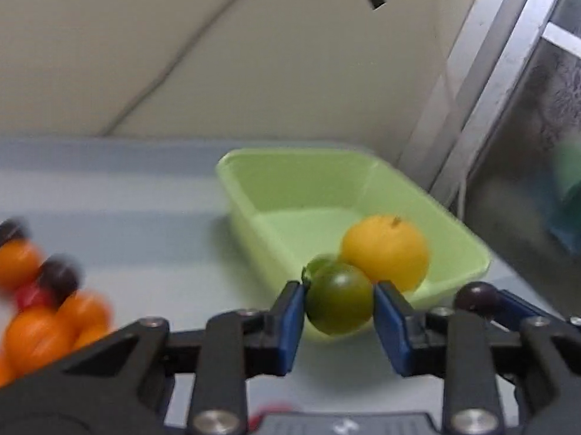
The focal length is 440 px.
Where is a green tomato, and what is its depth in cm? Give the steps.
Location: (339, 301)
Edge pixels: (339, 261), (339, 334)
Apparent size = 334 - 261 = 73 px
Physical size ≈ 2.5 cm
Depth = focal length × physical size / apparent size = 440 × 2.5 / 73 = 15.1 cm
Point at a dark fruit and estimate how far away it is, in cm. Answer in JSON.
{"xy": [61, 275], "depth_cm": 19.8}
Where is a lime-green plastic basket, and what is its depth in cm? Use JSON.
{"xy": [293, 201], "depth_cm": 38.0}
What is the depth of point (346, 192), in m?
0.410
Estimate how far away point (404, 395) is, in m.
0.248
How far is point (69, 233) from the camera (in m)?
0.256
